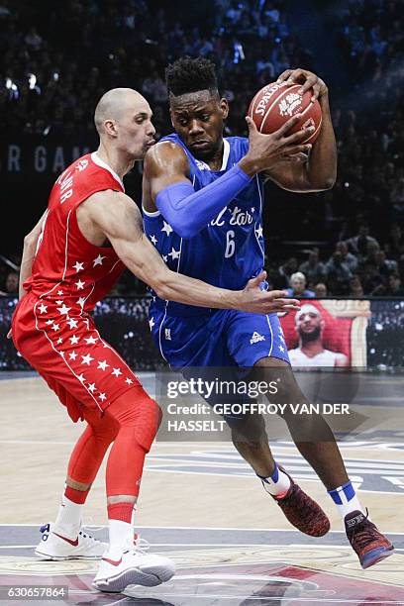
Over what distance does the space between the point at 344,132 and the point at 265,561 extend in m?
12.5

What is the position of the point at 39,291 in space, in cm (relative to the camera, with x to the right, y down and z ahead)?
(-63, -4, 404)

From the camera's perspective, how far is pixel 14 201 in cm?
1566

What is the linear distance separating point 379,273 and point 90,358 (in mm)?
10336

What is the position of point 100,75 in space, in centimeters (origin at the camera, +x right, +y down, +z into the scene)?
(-163, -366, 1669)

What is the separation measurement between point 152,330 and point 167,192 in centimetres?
79

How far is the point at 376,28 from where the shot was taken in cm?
1689

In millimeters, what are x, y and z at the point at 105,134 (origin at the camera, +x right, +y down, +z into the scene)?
(-377, -659, 4047)

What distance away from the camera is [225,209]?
4176 millimetres

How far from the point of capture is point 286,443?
7.78 m

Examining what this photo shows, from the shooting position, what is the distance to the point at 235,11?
17.4m

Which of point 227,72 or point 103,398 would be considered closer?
point 103,398

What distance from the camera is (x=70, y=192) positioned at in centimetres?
394

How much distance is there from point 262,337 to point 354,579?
99cm

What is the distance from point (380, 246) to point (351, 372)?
3.64 m

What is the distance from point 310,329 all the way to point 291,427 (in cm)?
783

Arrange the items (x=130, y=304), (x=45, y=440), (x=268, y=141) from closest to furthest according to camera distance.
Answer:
(x=268, y=141), (x=45, y=440), (x=130, y=304)

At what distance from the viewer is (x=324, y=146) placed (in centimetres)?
414

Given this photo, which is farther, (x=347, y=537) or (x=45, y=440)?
(x=45, y=440)

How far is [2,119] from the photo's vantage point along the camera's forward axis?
1573 cm

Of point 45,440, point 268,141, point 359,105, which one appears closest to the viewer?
point 268,141

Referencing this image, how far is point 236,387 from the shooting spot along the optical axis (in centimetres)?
419

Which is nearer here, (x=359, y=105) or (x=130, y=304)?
(x=130, y=304)
